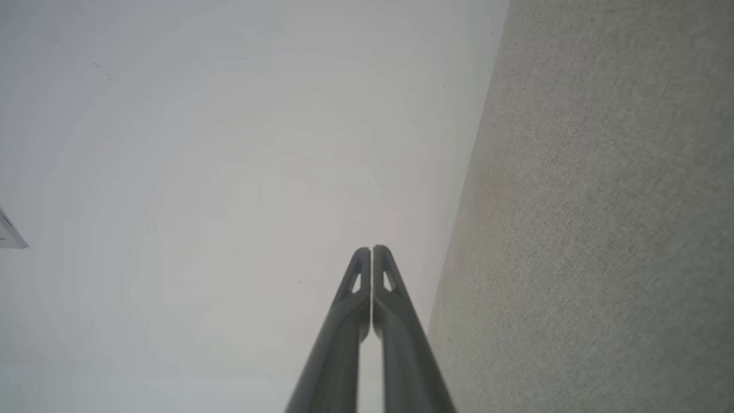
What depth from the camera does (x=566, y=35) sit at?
197 mm

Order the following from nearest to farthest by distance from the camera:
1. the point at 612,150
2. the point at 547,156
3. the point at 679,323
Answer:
the point at 679,323
the point at 612,150
the point at 547,156

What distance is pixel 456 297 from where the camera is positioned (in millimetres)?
412

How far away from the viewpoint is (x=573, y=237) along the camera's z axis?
7.06 inches

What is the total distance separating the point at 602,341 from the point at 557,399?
6.5 centimetres

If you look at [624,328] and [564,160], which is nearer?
[624,328]

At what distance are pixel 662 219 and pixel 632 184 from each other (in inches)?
0.89

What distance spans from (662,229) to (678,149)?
0.04m

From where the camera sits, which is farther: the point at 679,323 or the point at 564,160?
the point at 564,160

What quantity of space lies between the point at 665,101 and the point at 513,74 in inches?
6.87

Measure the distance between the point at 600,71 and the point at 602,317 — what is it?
0.469 ft

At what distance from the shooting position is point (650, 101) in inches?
5.18

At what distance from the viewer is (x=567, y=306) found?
181 mm

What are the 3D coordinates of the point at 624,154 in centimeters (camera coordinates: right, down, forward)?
(13.6, -2.8, 14.5)

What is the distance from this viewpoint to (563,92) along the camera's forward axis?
0.20 meters

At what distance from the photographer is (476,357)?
1.037 ft

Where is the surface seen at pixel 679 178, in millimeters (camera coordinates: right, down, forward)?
(136, -12, 117)

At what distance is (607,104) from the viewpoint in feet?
0.52

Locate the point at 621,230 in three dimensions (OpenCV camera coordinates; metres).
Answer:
(0.134, 0.013, 0.146)

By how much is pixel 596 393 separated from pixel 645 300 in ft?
0.22

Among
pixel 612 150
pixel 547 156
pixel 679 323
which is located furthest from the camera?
pixel 547 156

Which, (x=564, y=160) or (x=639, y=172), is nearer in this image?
(x=639, y=172)

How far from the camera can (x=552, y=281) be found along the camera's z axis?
0.642ft
